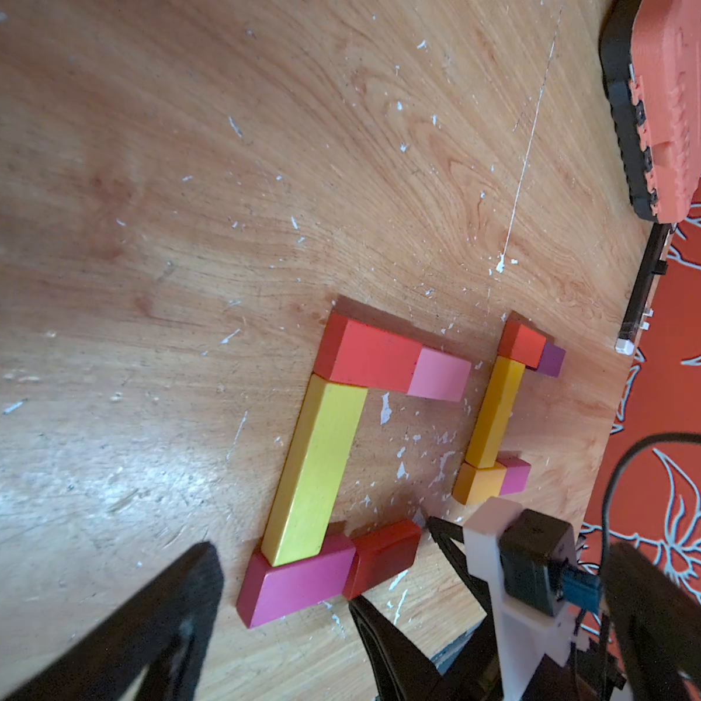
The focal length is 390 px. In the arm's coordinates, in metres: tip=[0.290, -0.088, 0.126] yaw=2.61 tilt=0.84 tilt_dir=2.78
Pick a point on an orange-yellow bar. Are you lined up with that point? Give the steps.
Orange-yellow bar: at (495, 413)
Going straight down, the gripper lands at: (216, 406)
Error right in the image ≈ 0.210 m
Error up in the image ≈ -0.085 m
Image right, in the arm's axes = (cos(yaw), sin(yaw)) = (cos(2.61), sin(2.61)) = (-0.862, 0.507)
Image up, in the arm's axes = (-sin(yaw), cos(yaw)) = (-0.507, -0.862)
Move = error right × image right + error up × image up = 0.210 × (-0.862, 0.507) + (-0.085) × (-0.507, -0.862) = (-0.138, 0.180) m
Goal = tip + move = (0.290, -0.088) + (-0.138, 0.180) = (0.152, 0.092) m
Distance to move = √((-0.138)² + 0.180²) = 0.227 m
Lined up (within 0.02 m)? 0.227 ≥ 0.02, so no
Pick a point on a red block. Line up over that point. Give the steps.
Red block: at (370, 357)
Going straight down, the gripper lands at: (216, 406)
Error right in the image ≈ 0.073 m
Error up in the image ≈ 0.002 m
Image right, in the arm's axes = (cos(yaw), sin(yaw)) = (cos(2.61), sin(2.61)) = (-0.862, 0.507)
Image up, in the arm's axes = (-sin(yaw), cos(yaw)) = (-0.507, -0.862)
Move = error right × image right + error up × image up = 0.073 × (-0.862, 0.507) + 0.002 × (-0.507, -0.862) = (-0.064, 0.035) m
Goal = tip + move = (0.290, -0.088) + (-0.064, 0.035) = (0.226, -0.053) m
Distance to move = √((-0.064)² + 0.035²) = 0.073 m
Lined up before the move (within 0.02 m)? 0.073 ≥ 0.02, so no
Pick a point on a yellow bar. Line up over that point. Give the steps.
Yellow bar: at (317, 468)
Going straight down, the gripper lands at: (216, 406)
Error right in the image ≈ 0.038 m
Error up in the image ≈ -0.044 m
Image right, in the arm's axes = (cos(yaw), sin(yaw)) = (cos(2.61), sin(2.61)) = (-0.862, 0.507)
Image up, in the arm's axes = (-sin(yaw), cos(yaw)) = (-0.507, -0.862)
Move = error right × image right + error up × image up = 0.038 × (-0.862, 0.507) + (-0.044) × (-0.507, -0.862) = (-0.010, 0.057) m
Goal = tip + move = (0.290, -0.088) + (-0.010, 0.057) = (0.280, -0.031) m
Distance to move = √((-0.010)² + 0.057²) = 0.058 m
Lined up before the move (within 0.02 m)? 0.058 ≥ 0.02, so no
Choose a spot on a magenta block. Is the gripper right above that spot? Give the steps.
Magenta block: at (297, 582)
Going straight down, the gripper lands at: (216, 406)
Error right in the image ≈ 0.020 m
Error up in the image ≈ -0.101 m
Image right, in the arm's axes = (cos(yaw), sin(yaw)) = (cos(2.61), sin(2.61)) = (-0.862, 0.507)
Image up, in the arm's axes = (-sin(yaw), cos(yaw)) = (-0.507, -0.862)
Move = error right × image right + error up × image up = 0.020 × (-0.862, 0.507) + (-0.101) × (-0.507, -0.862) = (0.034, 0.097) m
Goal = tip + move = (0.290, -0.088) + (0.034, 0.097) = (0.324, 0.009) m
Distance to move = √(0.034² + 0.097²) = 0.103 m
Lined up (within 0.02 m)? 0.103 ≥ 0.02, so no
